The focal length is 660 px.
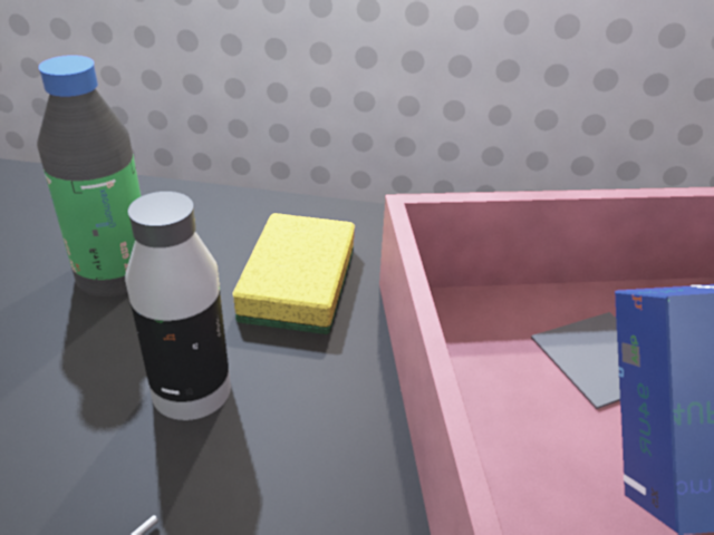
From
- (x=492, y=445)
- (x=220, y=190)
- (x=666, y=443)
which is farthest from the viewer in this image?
(x=220, y=190)

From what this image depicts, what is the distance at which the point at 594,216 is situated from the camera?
451 mm

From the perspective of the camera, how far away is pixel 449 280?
472mm

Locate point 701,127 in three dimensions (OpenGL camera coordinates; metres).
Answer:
(0.405, 0.165, -0.782)

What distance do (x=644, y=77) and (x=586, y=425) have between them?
0.53m

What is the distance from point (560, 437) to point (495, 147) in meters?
0.53

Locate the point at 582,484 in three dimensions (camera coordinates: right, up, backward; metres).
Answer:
(0.119, -0.114, -0.349)

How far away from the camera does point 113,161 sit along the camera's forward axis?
40.8cm

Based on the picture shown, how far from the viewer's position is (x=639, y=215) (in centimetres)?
45.5

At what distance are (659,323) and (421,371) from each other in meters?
0.12

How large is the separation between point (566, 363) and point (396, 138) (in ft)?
1.64

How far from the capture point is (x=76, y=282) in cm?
46.5

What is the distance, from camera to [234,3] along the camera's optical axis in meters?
0.79

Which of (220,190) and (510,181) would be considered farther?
(510,181)

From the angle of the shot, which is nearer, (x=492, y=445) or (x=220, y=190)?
(x=492, y=445)

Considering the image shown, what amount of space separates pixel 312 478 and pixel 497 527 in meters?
0.13

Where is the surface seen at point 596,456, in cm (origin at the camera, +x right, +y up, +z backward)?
(13.1, -10.3, -36.3)

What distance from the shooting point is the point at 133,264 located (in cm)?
32.5

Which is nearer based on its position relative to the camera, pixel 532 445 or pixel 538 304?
pixel 532 445

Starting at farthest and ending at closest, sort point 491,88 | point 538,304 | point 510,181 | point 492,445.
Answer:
point 510,181, point 491,88, point 538,304, point 492,445

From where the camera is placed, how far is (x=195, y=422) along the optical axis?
1.231 feet

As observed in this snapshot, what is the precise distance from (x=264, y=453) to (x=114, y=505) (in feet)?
0.26

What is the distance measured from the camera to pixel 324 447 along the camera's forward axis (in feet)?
1.20
